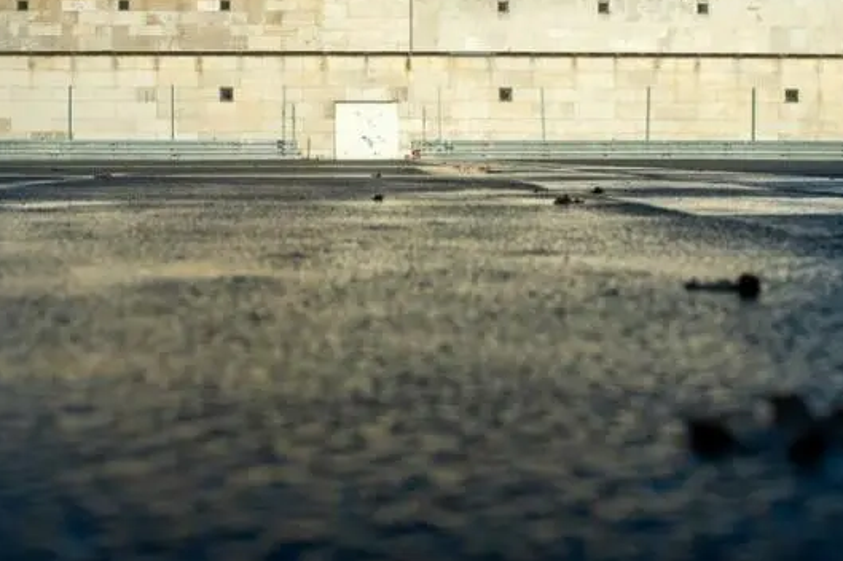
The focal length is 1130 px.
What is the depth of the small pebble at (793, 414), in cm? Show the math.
Endpoints: (771, 412), (812, 412)
Physical size: about 6.3 cm
Size in the image = 812 - 771 = 41 px
Distance from the camera = focal length * physical size / size in the image = 1130 * 6.3 / 41 = 173.6 cm
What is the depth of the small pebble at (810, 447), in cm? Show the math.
Endpoints: (787, 446), (828, 446)
Physical size: about 5.6 cm
Size in the image = 828 - 787 = 41 px
Distance from the camera = focal length * physical size / size in the image = 1130 * 5.6 / 41 = 154.3 cm
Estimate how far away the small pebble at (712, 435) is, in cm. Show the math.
Endpoints: (687, 443), (739, 443)
Physical size: about 7.5 cm
Size in the image = 739 - 687 = 52 px
Distance from the camera = focal length * physical size / size in the image = 1130 * 7.5 / 52 = 163.0 cm
